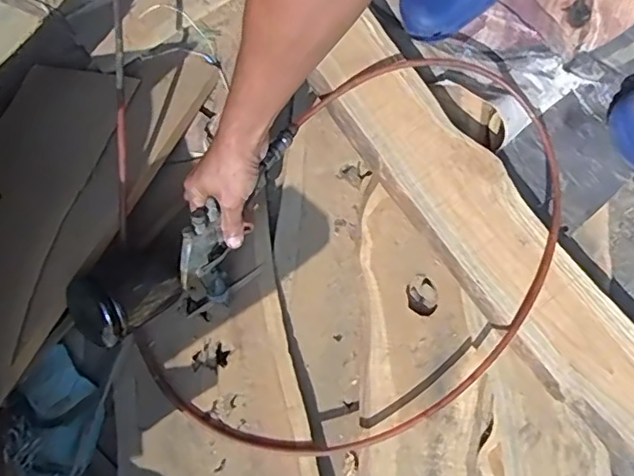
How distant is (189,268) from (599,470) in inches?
21.26

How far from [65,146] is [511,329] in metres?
0.584

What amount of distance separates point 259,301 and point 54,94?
0.387 metres

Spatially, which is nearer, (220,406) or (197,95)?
(220,406)

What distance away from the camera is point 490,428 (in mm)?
686

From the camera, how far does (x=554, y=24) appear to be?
799mm

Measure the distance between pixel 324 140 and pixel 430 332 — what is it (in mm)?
292

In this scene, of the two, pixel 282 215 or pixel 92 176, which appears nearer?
pixel 92 176

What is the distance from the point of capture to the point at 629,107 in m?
0.761

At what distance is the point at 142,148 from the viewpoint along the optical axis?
2.263 feet

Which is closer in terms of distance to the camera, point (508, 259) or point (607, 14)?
point (508, 259)

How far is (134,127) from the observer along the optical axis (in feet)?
2.282

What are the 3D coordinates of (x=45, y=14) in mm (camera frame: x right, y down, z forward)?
(-389, -319, 773)

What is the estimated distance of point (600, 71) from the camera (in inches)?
30.87

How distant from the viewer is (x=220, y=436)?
0.664 meters

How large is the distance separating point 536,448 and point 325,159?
1.468 ft

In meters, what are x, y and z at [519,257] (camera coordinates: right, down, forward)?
(0.246, 0.024, 0.690)

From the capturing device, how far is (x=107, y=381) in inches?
26.24

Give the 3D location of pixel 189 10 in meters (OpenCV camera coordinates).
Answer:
(-0.181, -0.323, 0.777)

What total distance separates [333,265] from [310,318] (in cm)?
7.7

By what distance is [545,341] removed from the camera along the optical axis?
67.3 cm
